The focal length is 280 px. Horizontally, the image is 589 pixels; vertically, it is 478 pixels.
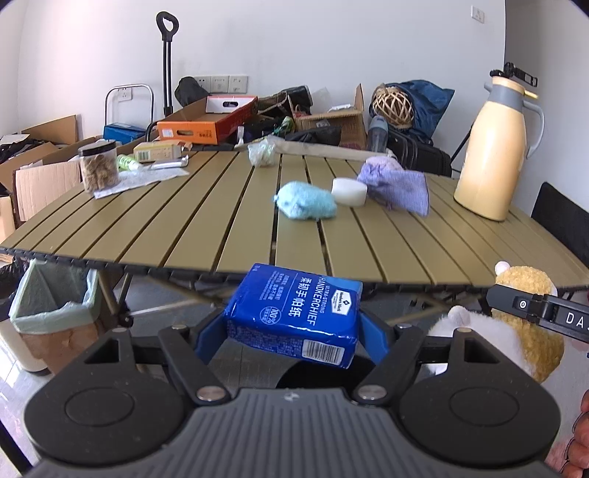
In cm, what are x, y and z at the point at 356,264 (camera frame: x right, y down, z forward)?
(7.0, 2.0, 29.8)

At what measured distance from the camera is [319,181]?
1.782ft

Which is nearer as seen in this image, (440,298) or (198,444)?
(198,444)

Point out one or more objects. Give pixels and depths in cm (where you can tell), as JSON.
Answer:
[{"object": "white foam disc", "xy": [349, 190], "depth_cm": 43.2}, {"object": "purple cloth pouch", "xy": [398, 185], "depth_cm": 43.4}, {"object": "slatted table", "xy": [183, 228], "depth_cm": 34.4}, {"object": "toy", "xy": [522, 324]}, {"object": "jar", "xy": [99, 165], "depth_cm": 42.8}, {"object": "tall cream thermos", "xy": [493, 146], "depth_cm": 42.1}]

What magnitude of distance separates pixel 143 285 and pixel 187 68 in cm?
98.7

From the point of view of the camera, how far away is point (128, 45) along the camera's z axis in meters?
0.902

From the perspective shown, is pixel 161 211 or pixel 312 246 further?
pixel 161 211

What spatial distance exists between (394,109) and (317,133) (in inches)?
20.47

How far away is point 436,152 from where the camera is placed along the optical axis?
2.974 feet

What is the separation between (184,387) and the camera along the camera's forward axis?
0.062 m

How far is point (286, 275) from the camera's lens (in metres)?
0.162

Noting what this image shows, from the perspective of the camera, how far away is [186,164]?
23.26 inches

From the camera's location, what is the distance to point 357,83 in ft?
3.583

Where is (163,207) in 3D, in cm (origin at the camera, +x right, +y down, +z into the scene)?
(-20.2, -6.0, 39.3)

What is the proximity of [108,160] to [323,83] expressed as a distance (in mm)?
1007

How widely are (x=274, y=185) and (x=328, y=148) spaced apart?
328 mm

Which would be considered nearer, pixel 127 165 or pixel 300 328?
pixel 300 328

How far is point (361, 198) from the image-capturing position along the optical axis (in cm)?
43.8
